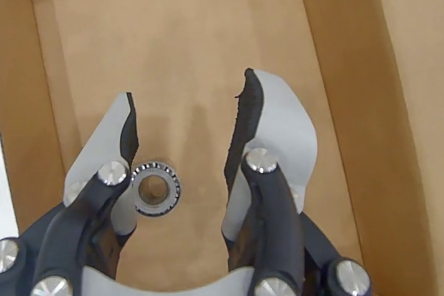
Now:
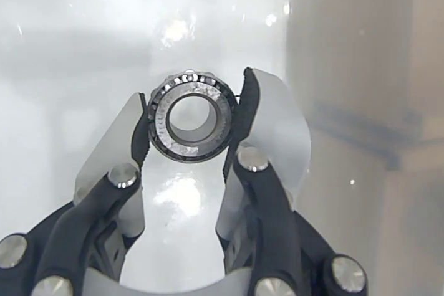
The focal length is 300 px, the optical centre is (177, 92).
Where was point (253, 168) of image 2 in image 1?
on the gripper
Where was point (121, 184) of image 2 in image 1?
on the gripper
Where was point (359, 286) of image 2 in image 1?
on the gripper
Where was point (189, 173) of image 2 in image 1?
out of view
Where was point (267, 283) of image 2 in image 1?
on the gripper
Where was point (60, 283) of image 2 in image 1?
on the gripper
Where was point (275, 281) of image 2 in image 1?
on the gripper
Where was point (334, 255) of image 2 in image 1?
on the gripper
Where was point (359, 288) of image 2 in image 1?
on the gripper
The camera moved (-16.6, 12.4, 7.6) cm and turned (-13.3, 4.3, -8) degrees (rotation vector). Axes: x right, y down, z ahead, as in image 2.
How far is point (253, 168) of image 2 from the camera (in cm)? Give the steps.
Same point in image 1: it moves with the camera, so can't triangulate
Estimated depth ≈ 8.1 cm
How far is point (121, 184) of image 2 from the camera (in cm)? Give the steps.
Same point in image 1: it moves with the camera, so can't triangulate
Estimated depth ≈ 8.3 cm
